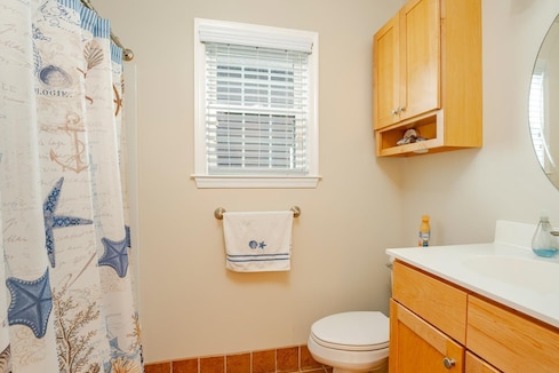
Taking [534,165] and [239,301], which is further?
[239,301]

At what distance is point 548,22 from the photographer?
103 cm

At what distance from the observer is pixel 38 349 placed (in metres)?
0.73

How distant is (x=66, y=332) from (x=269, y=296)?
3.50 ft

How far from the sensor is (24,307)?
724 millimetres

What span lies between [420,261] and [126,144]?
1529mm

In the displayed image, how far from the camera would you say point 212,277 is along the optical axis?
5.65ft

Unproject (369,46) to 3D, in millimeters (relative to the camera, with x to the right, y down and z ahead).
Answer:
(598, -918, 1854)

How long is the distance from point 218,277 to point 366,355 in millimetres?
905

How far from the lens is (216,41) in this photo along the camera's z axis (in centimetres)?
169

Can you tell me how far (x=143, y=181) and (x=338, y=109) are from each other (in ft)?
4.07

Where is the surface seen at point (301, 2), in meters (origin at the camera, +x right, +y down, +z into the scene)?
(0.14, -1.13, 1.77)

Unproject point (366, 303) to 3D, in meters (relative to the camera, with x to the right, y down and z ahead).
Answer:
(0.58, 0.78, 1.86)

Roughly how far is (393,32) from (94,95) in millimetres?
1497

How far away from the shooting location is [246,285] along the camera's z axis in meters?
1.75

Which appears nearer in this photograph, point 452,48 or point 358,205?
point 452,48

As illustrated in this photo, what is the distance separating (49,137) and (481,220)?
1.73m

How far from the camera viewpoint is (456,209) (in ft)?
4.76

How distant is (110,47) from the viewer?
1222mm

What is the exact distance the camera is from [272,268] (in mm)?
1697

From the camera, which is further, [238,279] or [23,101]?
[238,279]

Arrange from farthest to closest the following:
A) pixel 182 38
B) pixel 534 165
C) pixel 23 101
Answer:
1. pixel 182 38
2. pixel 534 165
3. pixel 23 101

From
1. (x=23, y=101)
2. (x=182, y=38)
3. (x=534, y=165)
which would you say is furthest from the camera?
(x=182, y=38)
